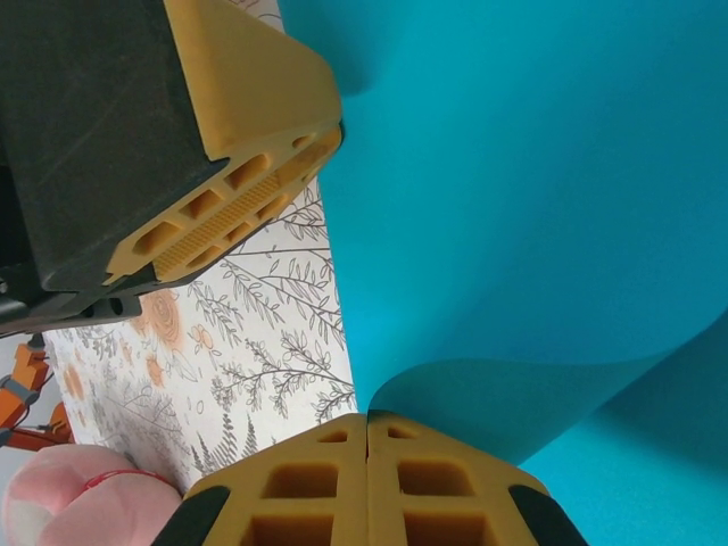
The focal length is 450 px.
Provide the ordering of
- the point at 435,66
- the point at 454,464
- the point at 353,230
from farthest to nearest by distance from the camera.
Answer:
the point at 353,230 → the point at 435,66 → the point at 454,464

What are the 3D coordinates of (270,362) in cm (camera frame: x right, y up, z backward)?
(-3.7, -3.5, -17.5)

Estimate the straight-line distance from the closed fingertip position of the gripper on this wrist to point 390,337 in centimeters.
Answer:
3.6

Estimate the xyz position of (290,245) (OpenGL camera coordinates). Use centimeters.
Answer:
(-2.4, 0.9, -14.8)

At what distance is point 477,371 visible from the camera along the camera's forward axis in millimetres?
105

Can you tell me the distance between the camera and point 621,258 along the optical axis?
8.0 cm

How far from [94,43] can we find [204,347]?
15.9 centimetres

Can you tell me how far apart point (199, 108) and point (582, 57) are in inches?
2.63

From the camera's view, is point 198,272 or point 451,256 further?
point 198,272

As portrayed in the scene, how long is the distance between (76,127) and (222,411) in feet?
0.558

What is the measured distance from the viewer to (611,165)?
0.078 meters

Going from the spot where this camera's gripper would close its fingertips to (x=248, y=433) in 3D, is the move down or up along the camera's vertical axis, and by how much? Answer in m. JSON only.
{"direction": "down", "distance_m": 0.040}

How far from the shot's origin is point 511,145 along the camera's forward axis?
0.089 metres

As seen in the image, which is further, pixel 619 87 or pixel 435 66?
pixel 435 66

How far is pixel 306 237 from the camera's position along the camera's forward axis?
141 mm

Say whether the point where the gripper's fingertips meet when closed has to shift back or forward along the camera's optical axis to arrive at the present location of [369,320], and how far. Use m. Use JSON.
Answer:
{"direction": "forward", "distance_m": 0.035}

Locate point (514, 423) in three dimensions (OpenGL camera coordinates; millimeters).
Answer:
(33, -34, -100)

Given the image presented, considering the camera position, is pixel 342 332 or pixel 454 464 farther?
pixel 342 332

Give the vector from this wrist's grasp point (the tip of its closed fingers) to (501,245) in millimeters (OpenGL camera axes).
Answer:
(28, 40, -2)

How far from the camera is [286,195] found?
4.98 inches

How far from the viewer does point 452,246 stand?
0.104m

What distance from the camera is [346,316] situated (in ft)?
0.445

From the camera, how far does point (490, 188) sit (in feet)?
0.310

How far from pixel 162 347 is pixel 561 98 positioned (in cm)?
24.0

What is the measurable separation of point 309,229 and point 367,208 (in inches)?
1.04

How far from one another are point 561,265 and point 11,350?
2.156ft

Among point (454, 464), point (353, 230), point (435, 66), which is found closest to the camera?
point (454, 464)
